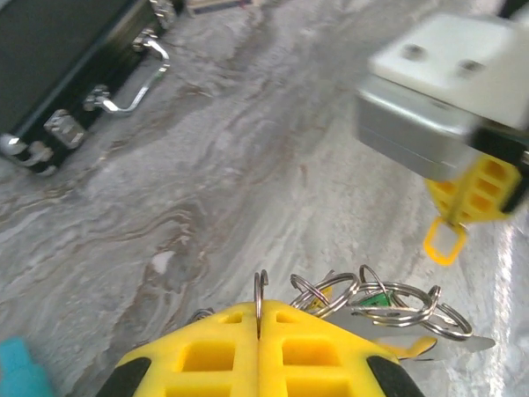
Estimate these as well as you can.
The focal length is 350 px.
Seen from the gripper's frame, the fingertips reach the black case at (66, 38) by moving 21.2 cm to the left, 6.3 cm up and 34.6 cm forward.
The gap between the jaw tips and the yellow tag at (445, 239) is about 17.6 cm.
